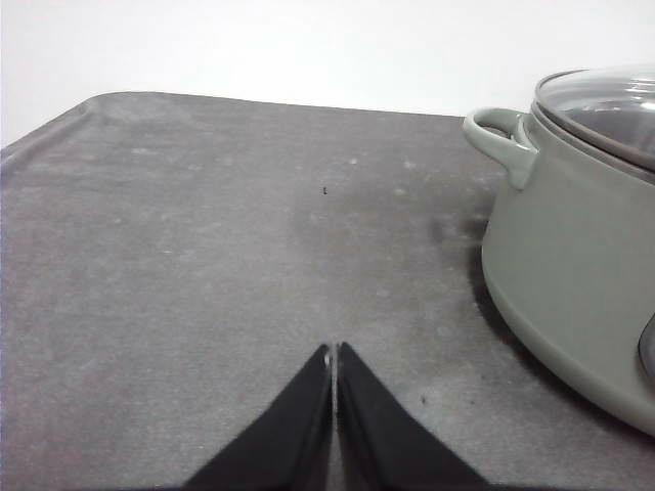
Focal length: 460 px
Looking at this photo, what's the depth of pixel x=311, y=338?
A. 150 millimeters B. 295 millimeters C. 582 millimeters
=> B.
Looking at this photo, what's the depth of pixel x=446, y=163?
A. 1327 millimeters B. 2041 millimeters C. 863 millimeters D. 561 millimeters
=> D.
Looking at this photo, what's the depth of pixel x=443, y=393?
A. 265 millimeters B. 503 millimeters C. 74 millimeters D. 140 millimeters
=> A.
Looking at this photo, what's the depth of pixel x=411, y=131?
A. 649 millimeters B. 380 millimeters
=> A.
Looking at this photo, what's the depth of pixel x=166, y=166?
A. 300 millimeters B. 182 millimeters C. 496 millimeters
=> C.
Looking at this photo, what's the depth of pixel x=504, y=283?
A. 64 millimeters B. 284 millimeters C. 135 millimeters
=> B.
